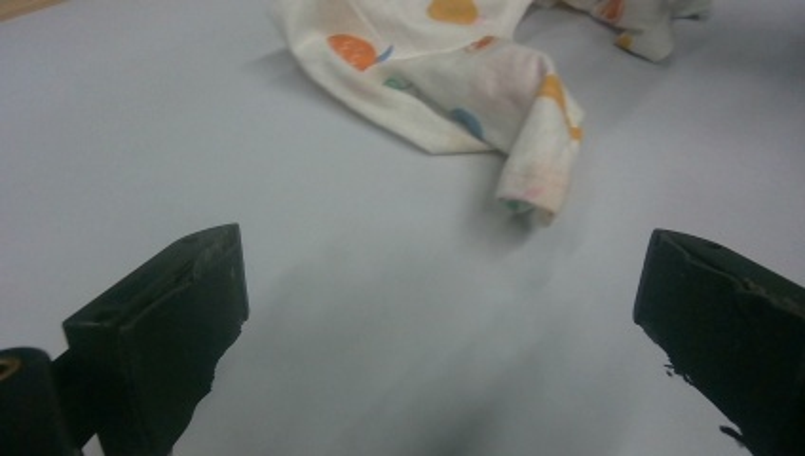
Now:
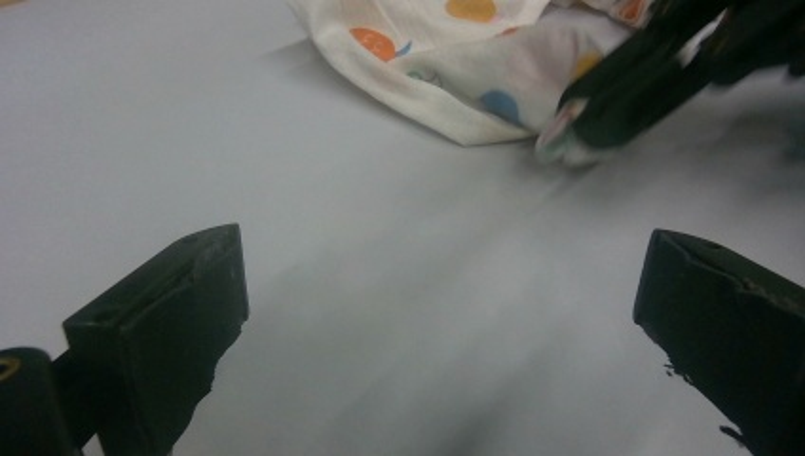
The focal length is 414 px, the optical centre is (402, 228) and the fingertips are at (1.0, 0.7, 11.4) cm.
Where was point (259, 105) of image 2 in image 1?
[244, 115]
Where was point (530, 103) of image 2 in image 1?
[491, 123]
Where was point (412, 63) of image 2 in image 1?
[389, 72]
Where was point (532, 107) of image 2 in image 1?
[493, 127]
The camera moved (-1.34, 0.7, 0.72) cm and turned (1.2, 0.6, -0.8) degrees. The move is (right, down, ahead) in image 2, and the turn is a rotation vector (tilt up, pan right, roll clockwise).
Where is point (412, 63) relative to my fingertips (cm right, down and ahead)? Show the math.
In image 1: (389, 72)
Lens distortion: small
Without the rotation = (389, 72) rotated by (-1.2, -0.6, 0.8) degrees = (387, 82)
Disparity in x = 387 − 412 = -25 px
Pixels from centre = 387 − 402 = -15 px
Depth = (focal length × move right − pixels from centre × move ahead) / disparity = (414 × (-1.34) − (-15) × 0.72) / (-25) = (-554.76 − (-10.8)) / (-25) = -543.96 / (-25) = 21.8 cm
Right of the camera = (x − centre x) × depth / focal length = (412 − 402) × 21.8 / 414 = 0.5 cm
Down from the camera = (y − centre y) × depth / focal length = (63 − 228) × 21.8 / 414 = -8.7 cm
From the fingertips = (right, down, depth) − fingertips = (0.5, -8.7, 21.8) − (1.0, 0.7, 11.4) = (-0.5, -9.4, 10.4) cm
Is that point where the fingertips would close? no
